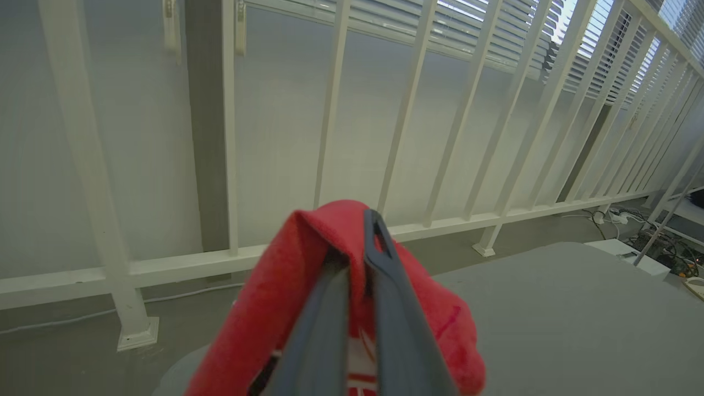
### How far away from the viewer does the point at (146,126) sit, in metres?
I'd estimate 0.631 metres.

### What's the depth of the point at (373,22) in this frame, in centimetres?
Around 55.8 centimetres.

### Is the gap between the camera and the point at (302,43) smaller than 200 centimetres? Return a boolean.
true

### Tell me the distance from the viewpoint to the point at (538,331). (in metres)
0.368 metres from the camera.

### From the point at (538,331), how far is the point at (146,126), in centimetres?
About 87.7 centimetres.

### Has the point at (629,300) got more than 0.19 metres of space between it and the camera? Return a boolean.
true

